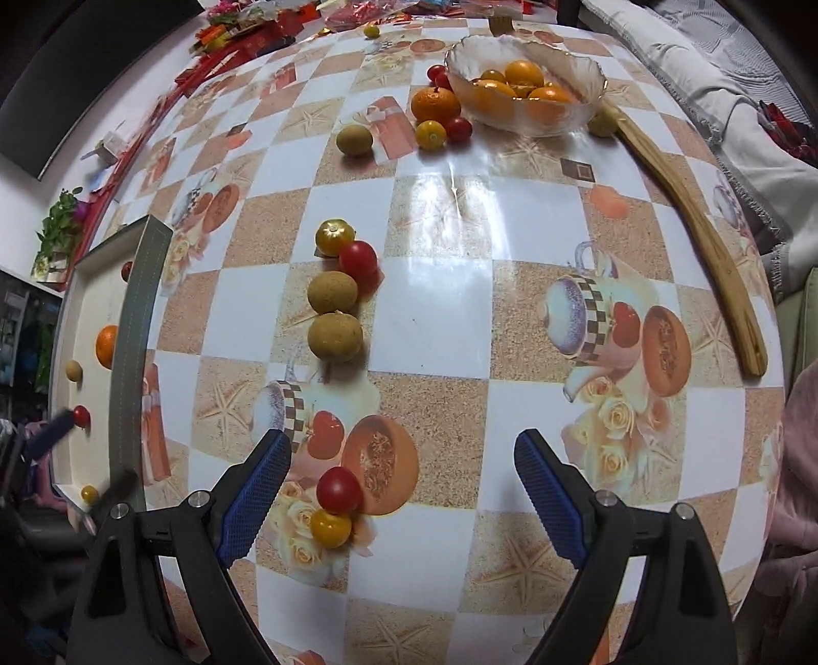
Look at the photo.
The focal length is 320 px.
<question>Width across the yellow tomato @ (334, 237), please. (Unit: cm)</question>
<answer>2.5 centimetres</answer>
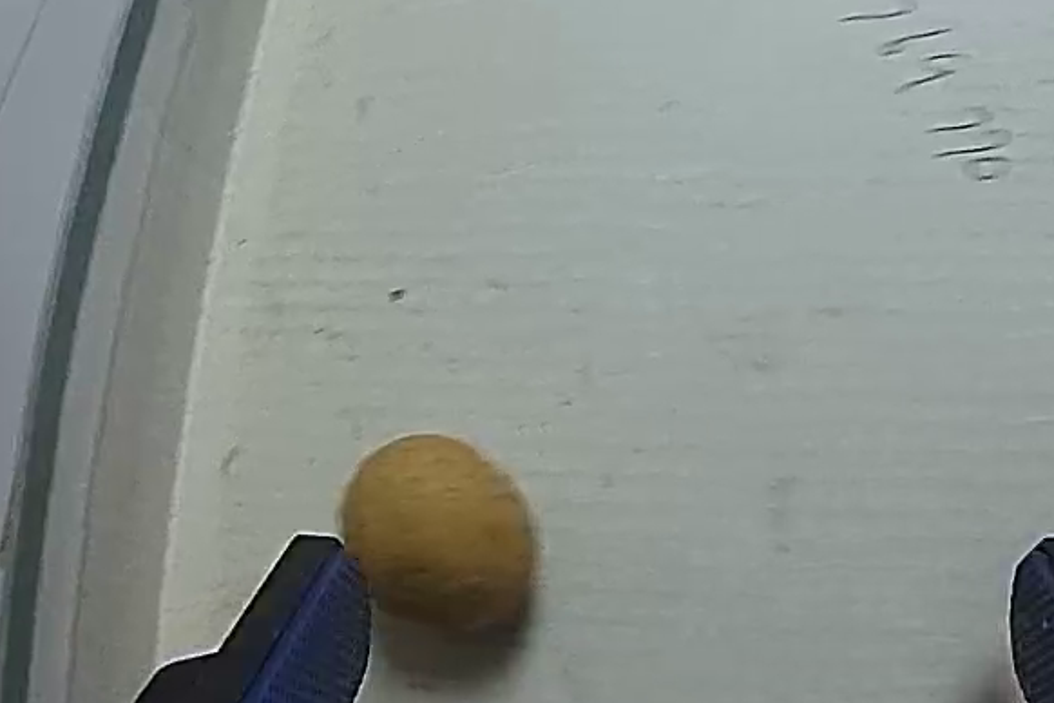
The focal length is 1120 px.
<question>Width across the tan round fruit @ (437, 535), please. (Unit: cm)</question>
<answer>2.6 centimetres</answer>
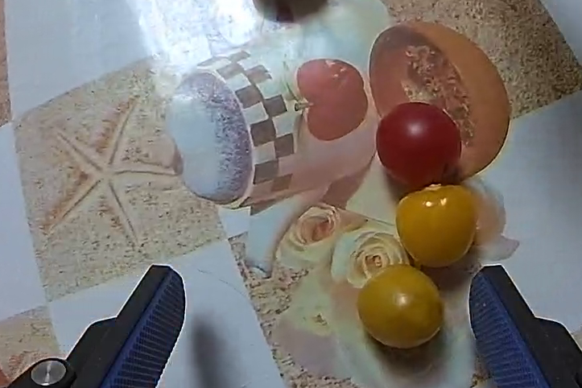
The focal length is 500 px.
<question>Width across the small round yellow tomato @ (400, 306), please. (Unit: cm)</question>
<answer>2.1 centimetres</answer>
